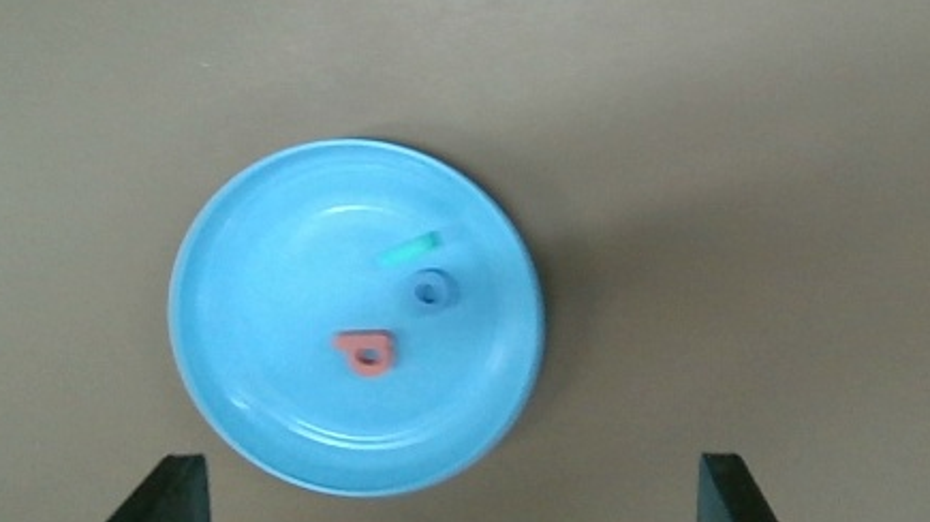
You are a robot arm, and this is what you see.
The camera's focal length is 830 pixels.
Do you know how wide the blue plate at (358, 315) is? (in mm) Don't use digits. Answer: one hundred ninety-nine millimetres
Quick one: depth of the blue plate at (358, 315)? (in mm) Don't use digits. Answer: four hundred fifty-eight millimetres
